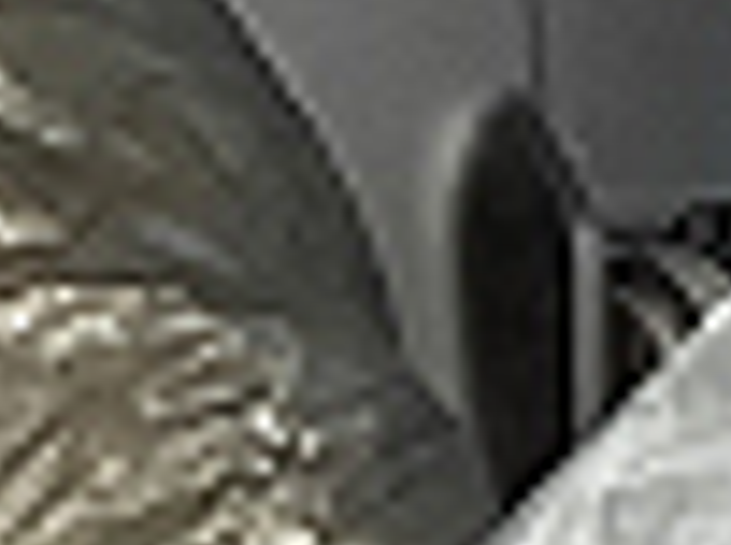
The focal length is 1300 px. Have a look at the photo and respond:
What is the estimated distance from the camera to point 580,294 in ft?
1.26

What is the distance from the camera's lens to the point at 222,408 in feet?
0.43

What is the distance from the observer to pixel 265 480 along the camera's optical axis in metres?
0.13

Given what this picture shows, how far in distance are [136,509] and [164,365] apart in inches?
0.58

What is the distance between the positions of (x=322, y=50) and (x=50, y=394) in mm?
297

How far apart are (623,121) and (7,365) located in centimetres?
37.0

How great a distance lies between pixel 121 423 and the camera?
0.13 m

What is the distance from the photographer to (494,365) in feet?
1.32

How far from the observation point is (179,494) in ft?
0.42

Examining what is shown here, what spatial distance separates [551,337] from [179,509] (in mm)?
273

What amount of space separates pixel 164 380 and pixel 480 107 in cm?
30.3

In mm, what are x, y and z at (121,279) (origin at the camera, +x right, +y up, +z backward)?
(-24, -1, -135)

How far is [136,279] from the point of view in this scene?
135 mm

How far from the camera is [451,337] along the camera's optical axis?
1.334 feet

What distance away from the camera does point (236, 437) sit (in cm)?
13.1

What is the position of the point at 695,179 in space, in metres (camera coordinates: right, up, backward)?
(0.122, 0.034, -0.476)

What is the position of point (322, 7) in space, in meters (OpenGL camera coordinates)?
(-0.013, 0.083, -0.417)
